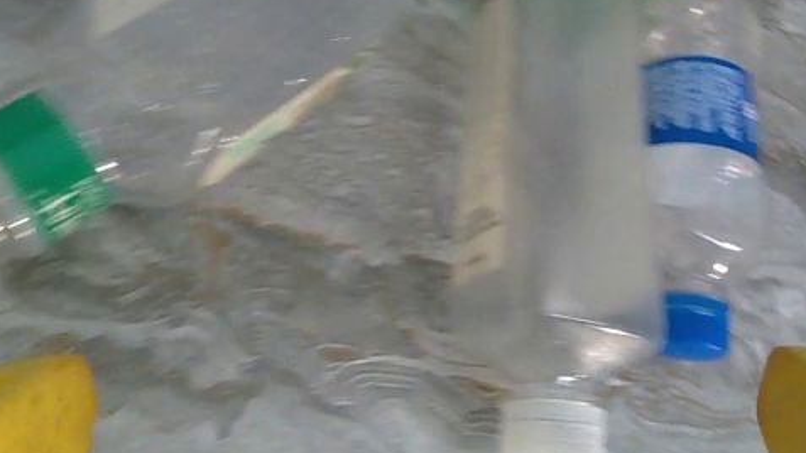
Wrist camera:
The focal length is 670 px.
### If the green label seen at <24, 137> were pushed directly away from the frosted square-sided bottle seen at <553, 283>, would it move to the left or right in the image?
left

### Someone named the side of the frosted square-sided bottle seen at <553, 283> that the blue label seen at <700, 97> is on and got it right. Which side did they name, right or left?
right

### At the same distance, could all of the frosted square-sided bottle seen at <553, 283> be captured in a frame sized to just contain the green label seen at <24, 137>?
no

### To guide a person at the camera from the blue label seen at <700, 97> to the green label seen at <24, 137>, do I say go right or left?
left

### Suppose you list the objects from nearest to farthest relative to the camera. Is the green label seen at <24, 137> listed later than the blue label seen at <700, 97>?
no

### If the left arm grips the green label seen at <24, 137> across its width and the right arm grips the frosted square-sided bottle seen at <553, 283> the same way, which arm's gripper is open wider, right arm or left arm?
right arm

